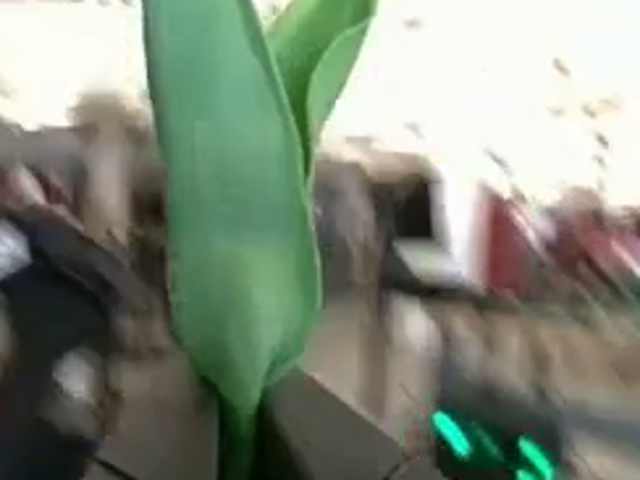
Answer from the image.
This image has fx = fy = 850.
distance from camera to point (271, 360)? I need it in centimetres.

9.6 cm

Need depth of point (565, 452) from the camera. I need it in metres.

3.619 m

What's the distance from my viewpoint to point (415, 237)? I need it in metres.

4.313 m

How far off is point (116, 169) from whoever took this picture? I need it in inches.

160.0 in

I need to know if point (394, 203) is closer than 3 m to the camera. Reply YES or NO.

NO

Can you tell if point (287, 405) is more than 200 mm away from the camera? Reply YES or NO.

NO

